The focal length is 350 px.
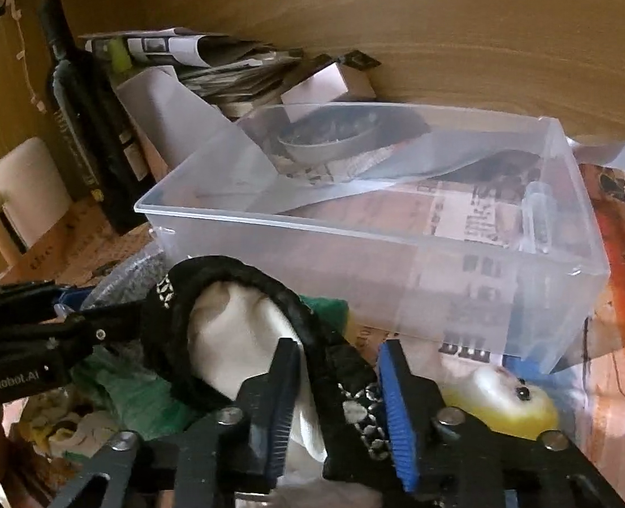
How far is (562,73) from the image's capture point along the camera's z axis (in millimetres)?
232

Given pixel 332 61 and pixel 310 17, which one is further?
pixel 310 17

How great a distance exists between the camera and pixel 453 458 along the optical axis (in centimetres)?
6.1

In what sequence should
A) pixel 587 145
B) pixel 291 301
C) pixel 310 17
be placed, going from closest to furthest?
1. pixel 291 301
2. pixel 587 145
3. pixel 310 17

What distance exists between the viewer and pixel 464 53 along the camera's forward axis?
27.7 centimetres

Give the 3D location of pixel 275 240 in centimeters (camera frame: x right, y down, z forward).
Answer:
(-1.8, -0.7, 16.6)

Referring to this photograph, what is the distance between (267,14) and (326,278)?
0.35m

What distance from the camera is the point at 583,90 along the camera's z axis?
228 mm

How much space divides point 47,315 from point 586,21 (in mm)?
472

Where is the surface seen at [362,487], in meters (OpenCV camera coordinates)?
(0.014, 0.072, 0.089)

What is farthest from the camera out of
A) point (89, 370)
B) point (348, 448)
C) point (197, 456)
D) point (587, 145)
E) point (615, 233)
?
point (587, 145)

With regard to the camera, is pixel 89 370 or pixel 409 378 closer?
pixel 409 378

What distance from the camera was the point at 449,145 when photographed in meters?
0.26

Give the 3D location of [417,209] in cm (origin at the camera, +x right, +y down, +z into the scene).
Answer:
(8.2, -3.5, 26.3)

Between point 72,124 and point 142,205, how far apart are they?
0.596ft

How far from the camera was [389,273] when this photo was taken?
0.15 m

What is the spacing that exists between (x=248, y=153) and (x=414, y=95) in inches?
7.31

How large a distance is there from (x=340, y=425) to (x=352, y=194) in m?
0.22

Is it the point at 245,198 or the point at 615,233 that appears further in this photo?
the point at 245,198

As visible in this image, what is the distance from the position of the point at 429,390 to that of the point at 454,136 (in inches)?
8.87

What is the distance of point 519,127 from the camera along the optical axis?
0.696ft

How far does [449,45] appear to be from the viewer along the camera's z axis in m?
0.28

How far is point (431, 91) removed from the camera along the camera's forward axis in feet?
1.05
